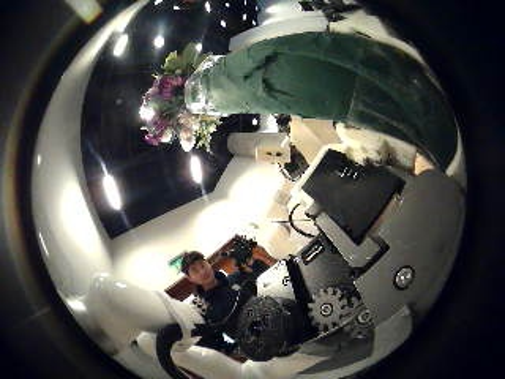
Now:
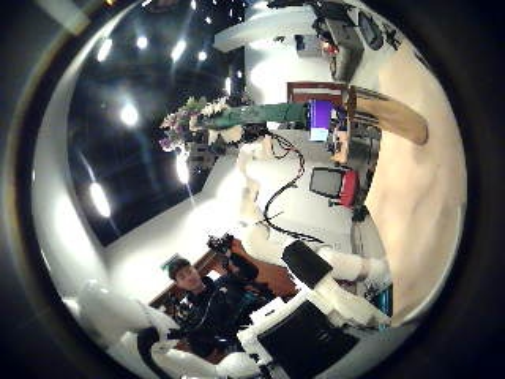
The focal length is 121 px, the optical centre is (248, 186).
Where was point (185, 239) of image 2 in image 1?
[195, 237]
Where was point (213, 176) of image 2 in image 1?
[226, 176]
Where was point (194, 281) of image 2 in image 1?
[207, 276]
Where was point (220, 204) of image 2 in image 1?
[231, 204]
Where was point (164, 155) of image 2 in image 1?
[178, 154]
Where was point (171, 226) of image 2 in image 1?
[181, 223]
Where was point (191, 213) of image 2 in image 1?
[202, 213]
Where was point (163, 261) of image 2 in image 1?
[170, 258]
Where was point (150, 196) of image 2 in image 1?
[163, 192]
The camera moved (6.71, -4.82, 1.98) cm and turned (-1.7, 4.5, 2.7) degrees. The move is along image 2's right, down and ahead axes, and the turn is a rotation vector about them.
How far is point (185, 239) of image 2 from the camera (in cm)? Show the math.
Match in image 1: (195, 237)
Lens distortion: too large to triangulate
Depth ≈ 206.8 cm
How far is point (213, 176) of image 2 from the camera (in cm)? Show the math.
Match in image 1: (226, 176)
Lens distortion: small
Corrected for the turn = (226, 176) rotated by (1.7, -4.5, -2.7) degrees = (215, 173)
Parallax in y = 173 − 176 = -3 px, too small to triangulate
Depth ≈ 356.1 cm
